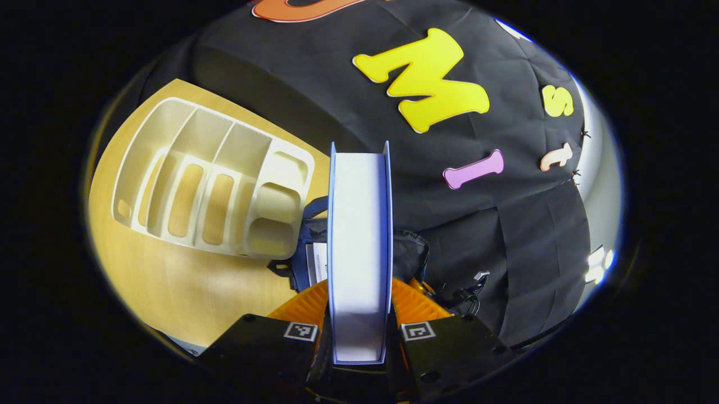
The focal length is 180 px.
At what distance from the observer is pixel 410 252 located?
1.541 ft

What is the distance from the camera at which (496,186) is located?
65.6cm

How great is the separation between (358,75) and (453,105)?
0.911ft

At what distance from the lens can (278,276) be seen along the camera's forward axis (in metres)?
0.378

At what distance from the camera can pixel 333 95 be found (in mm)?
390

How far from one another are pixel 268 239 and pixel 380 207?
0.241 m

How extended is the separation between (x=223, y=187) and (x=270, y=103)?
0.999ft

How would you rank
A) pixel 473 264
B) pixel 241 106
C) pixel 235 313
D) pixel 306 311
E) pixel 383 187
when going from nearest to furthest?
pixel 306 311 < pixel 383 187 < pixel 235 313 < pixel 241 106 < pixel 473 264

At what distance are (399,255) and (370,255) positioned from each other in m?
0.399

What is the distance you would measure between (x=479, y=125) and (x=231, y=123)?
2.146 feet

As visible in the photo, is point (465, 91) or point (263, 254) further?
point (465, 91)

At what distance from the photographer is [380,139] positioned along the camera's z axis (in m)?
0.556

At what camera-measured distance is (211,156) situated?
27.9 centimetres

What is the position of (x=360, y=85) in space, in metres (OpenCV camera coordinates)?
(0.004, -0.344, 0.357)

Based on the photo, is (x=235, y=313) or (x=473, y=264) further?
(x=473, y=264)

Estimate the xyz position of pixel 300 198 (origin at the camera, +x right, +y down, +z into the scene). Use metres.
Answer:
(-0.110, -0.013, 0.320)

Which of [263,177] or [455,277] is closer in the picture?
[263,177]

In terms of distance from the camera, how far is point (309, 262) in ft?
1.419

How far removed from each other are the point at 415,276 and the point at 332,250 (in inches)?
16.87

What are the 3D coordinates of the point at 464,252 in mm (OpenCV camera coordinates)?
(621, 321, 885)

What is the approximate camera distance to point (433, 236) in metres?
0.925

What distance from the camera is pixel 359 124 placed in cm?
49.3

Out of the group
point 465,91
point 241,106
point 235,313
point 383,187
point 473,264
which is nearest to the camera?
point 383,187
